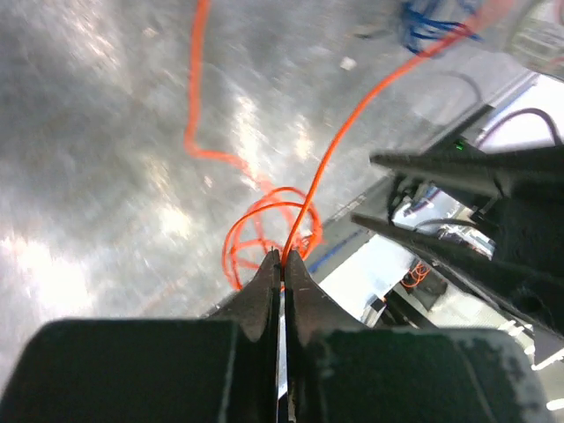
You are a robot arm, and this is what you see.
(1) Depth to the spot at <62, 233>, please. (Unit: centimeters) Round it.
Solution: 13
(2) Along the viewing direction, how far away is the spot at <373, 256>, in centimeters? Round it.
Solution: 51
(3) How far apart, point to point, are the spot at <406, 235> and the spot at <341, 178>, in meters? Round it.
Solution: 0.11
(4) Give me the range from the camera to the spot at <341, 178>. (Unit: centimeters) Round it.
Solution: 27
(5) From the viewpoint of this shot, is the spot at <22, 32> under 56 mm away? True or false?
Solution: False
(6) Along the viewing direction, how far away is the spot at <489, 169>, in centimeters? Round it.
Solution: 16
